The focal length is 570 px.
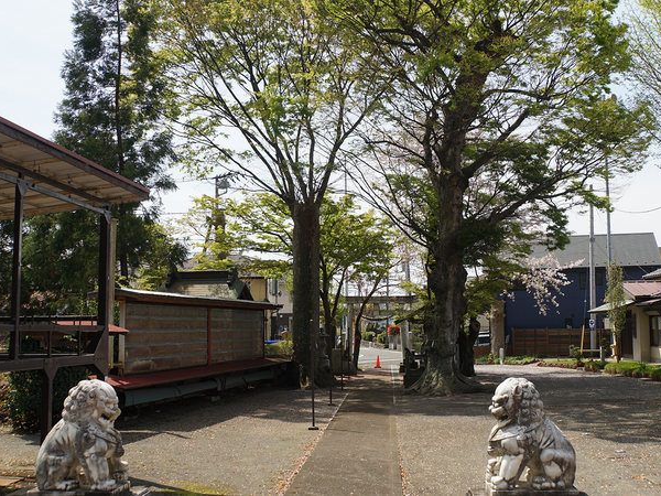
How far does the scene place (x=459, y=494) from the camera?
630cm

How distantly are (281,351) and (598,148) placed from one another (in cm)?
1453

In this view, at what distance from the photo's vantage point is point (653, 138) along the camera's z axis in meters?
11.7

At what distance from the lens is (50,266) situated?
19342 mm

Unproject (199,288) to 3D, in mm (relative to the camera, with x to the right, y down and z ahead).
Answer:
(-5117, 1586, 23016)

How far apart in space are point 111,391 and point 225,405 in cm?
956

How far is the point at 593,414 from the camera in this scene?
11467 millimetres

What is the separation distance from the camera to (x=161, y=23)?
18.6 meters

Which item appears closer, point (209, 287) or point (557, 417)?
point (557, 417)

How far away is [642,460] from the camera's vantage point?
7348 mm

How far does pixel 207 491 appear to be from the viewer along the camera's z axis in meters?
6.58

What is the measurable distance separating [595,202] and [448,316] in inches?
217

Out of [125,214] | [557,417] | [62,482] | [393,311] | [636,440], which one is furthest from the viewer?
[393,311]

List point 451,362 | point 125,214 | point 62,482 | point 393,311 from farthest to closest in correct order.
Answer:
point 393,311 → point 125,214 → point 451,362 → point 62,482

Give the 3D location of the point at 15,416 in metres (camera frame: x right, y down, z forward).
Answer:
(-5.46, 2.93, 10.38)

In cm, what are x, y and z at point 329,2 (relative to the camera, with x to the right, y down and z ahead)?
(0, -612, 1436)

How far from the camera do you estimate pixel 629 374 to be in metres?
20.4

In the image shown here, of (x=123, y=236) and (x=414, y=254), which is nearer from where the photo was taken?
(x=123, y=236)

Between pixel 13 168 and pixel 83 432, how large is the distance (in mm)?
3598

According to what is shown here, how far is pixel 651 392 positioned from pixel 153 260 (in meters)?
17.5

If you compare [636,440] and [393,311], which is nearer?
[636,440]

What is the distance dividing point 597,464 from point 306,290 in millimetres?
12723

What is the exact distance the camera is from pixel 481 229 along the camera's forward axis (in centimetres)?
1638
